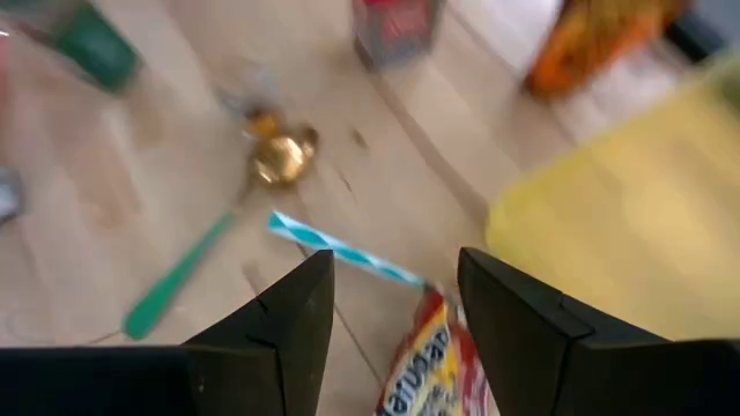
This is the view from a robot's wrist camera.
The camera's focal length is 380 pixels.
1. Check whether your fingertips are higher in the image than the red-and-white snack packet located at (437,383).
yes
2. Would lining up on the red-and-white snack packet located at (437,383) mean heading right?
yes
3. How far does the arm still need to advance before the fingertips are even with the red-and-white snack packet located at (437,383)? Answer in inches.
about 2.3 in
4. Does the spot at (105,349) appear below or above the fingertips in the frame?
below
